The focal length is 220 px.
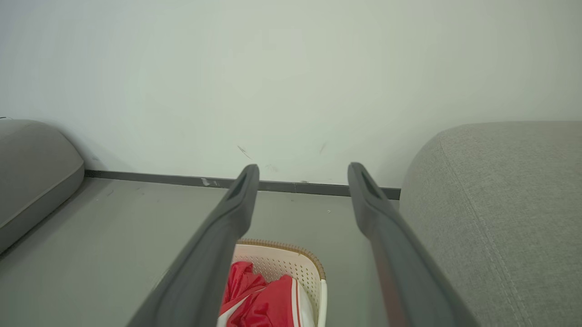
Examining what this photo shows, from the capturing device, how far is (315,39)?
453mm

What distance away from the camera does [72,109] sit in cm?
76.9

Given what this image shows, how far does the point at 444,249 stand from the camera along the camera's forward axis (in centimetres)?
26.1

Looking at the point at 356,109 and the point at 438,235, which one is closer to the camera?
the point at 438,235

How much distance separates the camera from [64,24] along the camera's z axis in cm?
56.7

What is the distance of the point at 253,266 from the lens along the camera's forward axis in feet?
1.628

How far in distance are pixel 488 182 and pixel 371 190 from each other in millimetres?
256

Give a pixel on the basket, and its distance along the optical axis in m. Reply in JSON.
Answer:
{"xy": [291, 254], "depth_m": 0.439}

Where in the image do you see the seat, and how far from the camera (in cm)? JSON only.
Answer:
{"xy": [491, 204], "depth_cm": 23.6}

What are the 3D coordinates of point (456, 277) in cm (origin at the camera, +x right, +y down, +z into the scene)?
(17.3, 12.3, 23.2)

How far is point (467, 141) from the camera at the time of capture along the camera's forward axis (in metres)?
0.323

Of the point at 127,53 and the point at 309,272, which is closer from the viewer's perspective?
the point at 309,272

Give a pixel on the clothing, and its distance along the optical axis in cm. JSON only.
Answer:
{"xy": [258, 300], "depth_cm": 41.1}

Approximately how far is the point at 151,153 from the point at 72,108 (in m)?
0.312

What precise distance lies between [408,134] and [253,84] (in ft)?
1.270

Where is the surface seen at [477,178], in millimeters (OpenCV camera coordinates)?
(223, 21, 267)

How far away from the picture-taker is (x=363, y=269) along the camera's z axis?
52.7 centimetres

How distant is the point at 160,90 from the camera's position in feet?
2.063

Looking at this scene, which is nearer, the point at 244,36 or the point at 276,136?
the point at 244,36

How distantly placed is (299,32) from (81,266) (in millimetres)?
865
